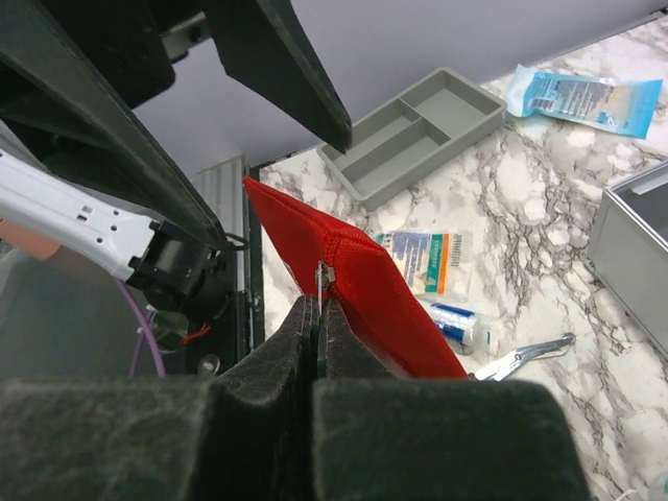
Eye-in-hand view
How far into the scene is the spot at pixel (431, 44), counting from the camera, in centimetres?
Roughly 60.6 centimetres.

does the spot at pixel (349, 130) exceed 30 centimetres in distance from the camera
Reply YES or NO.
NO.

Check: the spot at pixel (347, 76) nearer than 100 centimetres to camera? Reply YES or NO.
YES.

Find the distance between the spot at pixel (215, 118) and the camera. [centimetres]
Roughly 65.8 centimetres.

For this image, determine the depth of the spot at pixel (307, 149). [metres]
Roughly 0.687 metres.

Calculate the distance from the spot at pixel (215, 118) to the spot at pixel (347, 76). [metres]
Roughly 0.220 metres.

